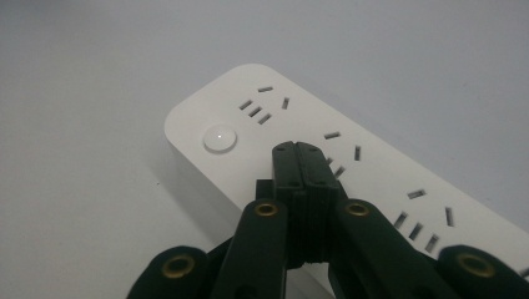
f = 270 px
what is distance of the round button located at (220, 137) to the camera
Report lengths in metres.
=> It's roughly 0.124 metres from the lens.
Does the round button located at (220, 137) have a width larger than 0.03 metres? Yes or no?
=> No.
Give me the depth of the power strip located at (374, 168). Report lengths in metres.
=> About 0.118 metres.
